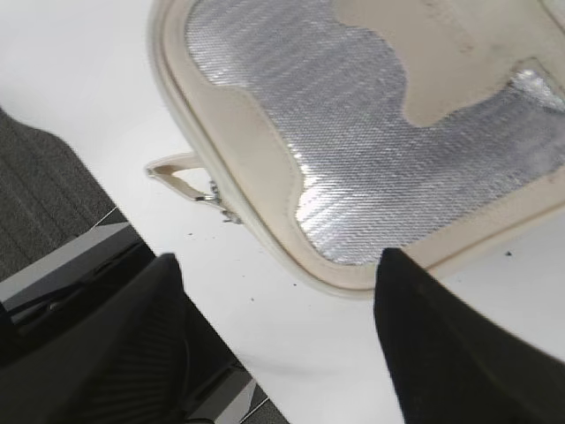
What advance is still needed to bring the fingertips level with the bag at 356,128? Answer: Approx. 8.1 centimeters
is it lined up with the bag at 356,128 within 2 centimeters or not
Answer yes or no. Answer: No
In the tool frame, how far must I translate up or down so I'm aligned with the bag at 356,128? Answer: 2.3 centimeters up
